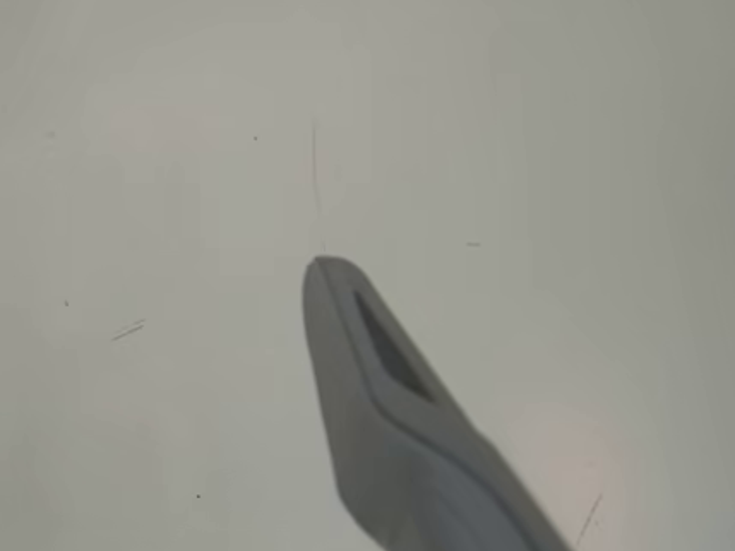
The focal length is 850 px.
the surface at (334, 187) depth from viewpoint (cm) = 37.8
sensor-to-surface at (343, 195) distance (cm) = 37.8
camera range to the surface at (653, 401) (cm) = 37.1
